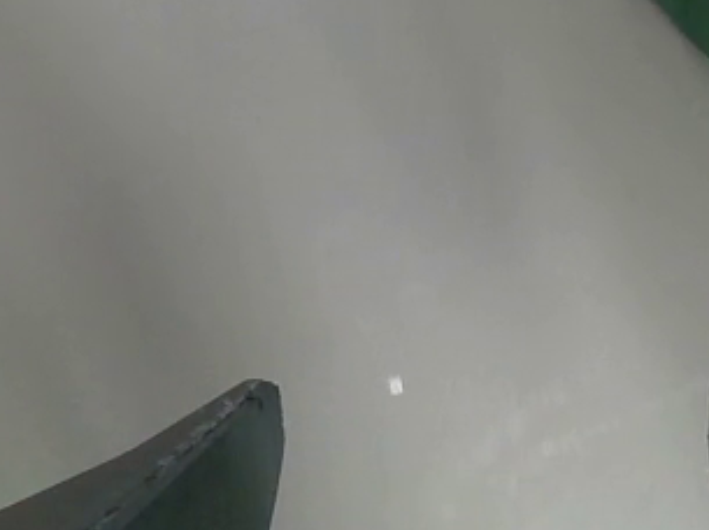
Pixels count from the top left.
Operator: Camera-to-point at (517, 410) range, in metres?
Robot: 0.298m from the camera.
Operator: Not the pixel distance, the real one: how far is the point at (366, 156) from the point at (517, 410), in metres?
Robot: The distance is about 0.097m.
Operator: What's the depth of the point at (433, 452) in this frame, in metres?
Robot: I'd estimate 0.300m.
